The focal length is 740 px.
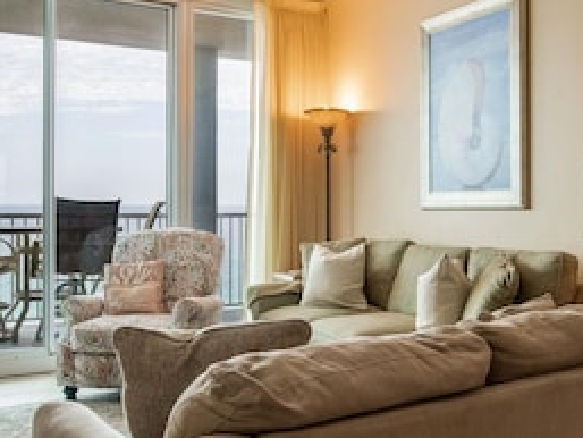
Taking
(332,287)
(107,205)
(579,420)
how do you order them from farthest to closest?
(107,205)
(332,287)
(579,420)

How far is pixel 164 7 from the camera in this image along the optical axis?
550cm

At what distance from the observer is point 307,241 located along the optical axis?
18.6 ft

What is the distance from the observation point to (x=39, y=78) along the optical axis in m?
5.15

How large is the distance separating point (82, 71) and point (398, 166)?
7.39 feet

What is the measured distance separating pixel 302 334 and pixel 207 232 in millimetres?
3511

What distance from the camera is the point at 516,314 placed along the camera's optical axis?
72.3 inches

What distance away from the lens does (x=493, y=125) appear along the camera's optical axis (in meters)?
4.11

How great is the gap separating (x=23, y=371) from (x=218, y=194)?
179 cm

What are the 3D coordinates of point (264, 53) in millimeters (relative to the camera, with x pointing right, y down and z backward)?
(-184, -1219, -5544)

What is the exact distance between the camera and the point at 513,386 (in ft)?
4.97

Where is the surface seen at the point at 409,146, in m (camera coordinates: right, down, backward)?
(0.80, -0.48, -4.90)

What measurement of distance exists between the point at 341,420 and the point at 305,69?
462 cm

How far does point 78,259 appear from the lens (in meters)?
5.27

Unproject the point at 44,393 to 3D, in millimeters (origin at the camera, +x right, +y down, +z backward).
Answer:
(-1436, 1032, -4564)

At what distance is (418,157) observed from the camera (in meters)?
4.79

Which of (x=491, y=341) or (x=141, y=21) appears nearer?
(x=491, y=341)

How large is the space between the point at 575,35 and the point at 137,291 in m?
2.84

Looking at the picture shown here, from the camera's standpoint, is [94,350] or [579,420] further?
[94,350]

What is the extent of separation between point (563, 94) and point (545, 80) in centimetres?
15

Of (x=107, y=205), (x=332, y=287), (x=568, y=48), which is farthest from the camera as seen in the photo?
(x=107, y=205)

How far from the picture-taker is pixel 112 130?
538 centimetres

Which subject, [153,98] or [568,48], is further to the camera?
[153,98]
